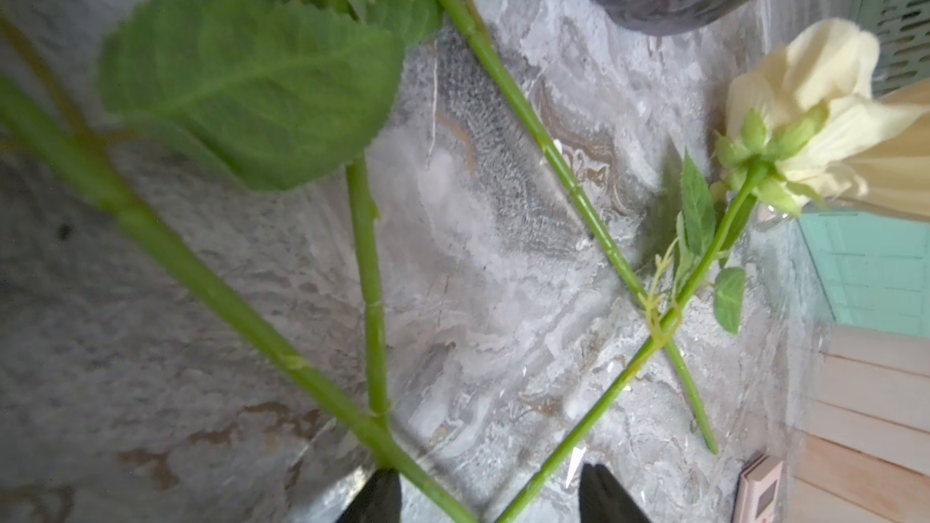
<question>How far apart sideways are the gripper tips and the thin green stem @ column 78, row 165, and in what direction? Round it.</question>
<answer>Left by 3 in.</answer>
